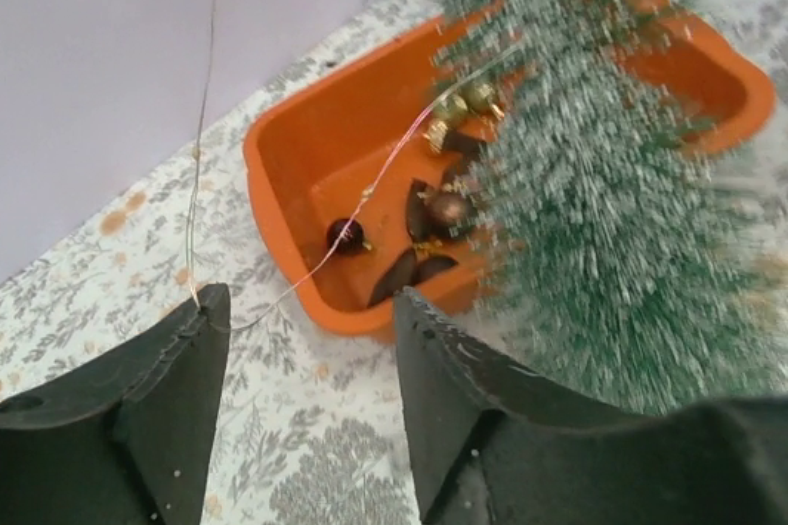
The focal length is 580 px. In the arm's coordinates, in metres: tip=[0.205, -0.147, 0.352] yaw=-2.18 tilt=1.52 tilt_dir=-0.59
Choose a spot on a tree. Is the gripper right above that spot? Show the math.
Tree: at (626, 280)
Where the gripper would land: (484, 524)
Offset right in the image ≈ 0.089 m
Offset up in the image ≈ 0.033 m
Image right, in the arm's axes = (cos(yaw), sin(yaw)) = (cos(-2.18), sin(-2.18)) = (-0.572, -0.820)
Image up, in the arm's axes = (-sin(yaw), cos(yaw)) = (0.820, -0.572)
Move = offset right * image right + offset up * image up = 0.089 * (-0.572, -0.820) + 0.033 * (0.820, -0.572) = (-0.024, -0.092) m
New position = tip + move = (0.205, -0.147) + (-0.024, -0.092) = (0.181, -0.239) m
Length of the move = sqrt((-0.024)^2 + (-0.092)^2) = 0.095 m
Lined up (within 0.02 m)? 0.095 >= 0.02, so no
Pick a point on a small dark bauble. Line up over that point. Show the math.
Small dark bauble: at (352, 243)
Where the gripper would land: (484, 524)
Offset right in the image ≈ -0.081 m
Offset up in the image ≈ 0.244 m
Image right, in the arm's axes = (cos(yaw), sin(yaw)) = (cos(-2.18), sin(-2.18)) = (-0.572, -0.820)
Image up, in the arm's axes = (-sin(yaw), cos(yaw)) = (0.820, -0.572)
Move = offset right * image right + offset up * image up = -0.081 * (-0.572, -0.820) + 0.244 * (0.820, -0.572) = (0.246, -0.073) m
New position = tip + move = (0.205, -0.147) + (0.246, -0.073) = (0.451, -0.220) m
Length of the move = sqrt(0.246^2 + (-0.073)^2) = 0.257 m
Lined up before the move (within 0.02 m)? 0.257 >= 0.02, so no
